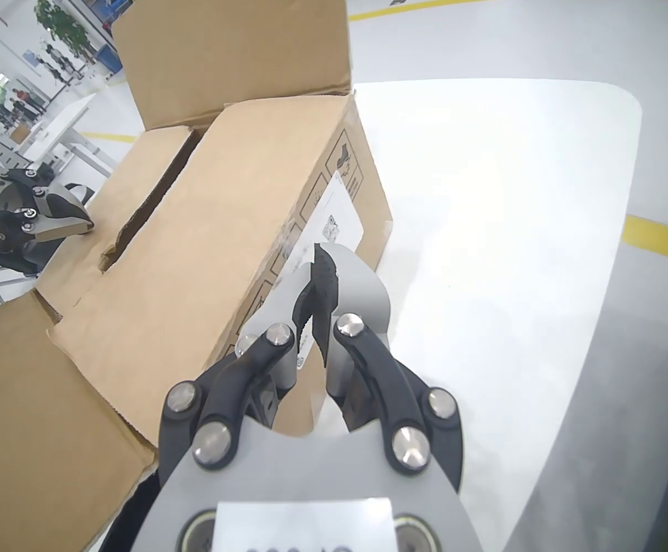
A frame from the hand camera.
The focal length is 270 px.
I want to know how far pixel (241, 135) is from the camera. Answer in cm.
It's about 19.0 cm away.
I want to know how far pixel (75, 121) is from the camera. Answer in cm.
It's about 139.7 cm away.
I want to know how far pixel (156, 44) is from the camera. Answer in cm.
It's about 22.5 cm away.
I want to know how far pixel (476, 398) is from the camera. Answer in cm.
It's about 21.5 cm away.
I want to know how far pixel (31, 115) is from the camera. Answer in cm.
It's about 368.1 cm away.
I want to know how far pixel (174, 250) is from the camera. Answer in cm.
It's about 16.8 cm away.
